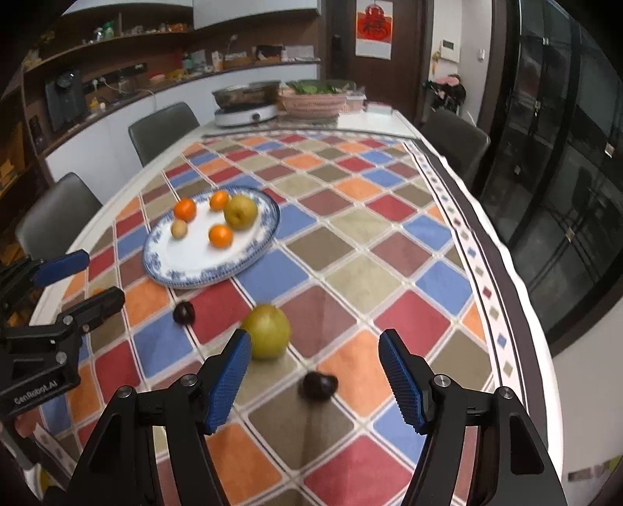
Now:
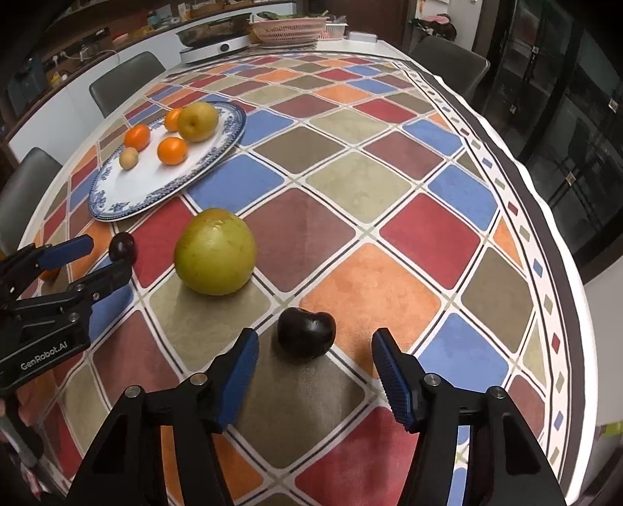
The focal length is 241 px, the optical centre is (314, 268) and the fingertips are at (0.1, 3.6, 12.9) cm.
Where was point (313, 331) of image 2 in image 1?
[324, 384]
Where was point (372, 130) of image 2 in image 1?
[378, 230]
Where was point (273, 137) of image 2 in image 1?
[301, 234]
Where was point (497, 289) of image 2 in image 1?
[459, 360]
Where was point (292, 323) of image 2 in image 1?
[311, 380]
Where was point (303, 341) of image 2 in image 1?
[317, 390]
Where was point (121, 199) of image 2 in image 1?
[176, 268]
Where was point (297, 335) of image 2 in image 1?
[313, 386]
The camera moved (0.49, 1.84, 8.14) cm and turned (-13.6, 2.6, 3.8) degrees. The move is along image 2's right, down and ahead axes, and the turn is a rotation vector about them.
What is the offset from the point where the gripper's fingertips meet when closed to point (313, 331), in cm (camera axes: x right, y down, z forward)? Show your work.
Match in image 1: (324, 384)
Lens distortion: too large to triangulate
Estimated depth ≈ 11.0 cm
Right of the camera = (x − centre x) × depth / focal length = (313 − 314) × 11.0 / 241 = 0.0 cm
Down from the camera = (y − centre y) × depth / focal length = (331 − 268) × 11.0 / 241 = 2.9 cm
From the fingertips = (right, down, depth) − fingertips = (0.0, 2.9, 11.0) − (0.1, 3.6, 12.9) = (-0.1, -0.7, -1.9) cm
Would closing now pinch that exact spot? maybe
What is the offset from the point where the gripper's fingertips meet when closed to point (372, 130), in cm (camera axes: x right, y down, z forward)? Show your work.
Match in image 1: (378, 230)
Lens distortion: too large to triangulate
Estimated depth ≈ 22.9 cm
Right of the camera ≈ 6.3 cm
Down from the camera ≈ -15.3 cm
From the fingertips = (right, down, depth) − fingertips = (6.3, -15.3, 22.9) − (0.1, 3.6, 12.9) = (6.2, -18.9, 10.0) cm
Would closing now pinch that exact spot? no
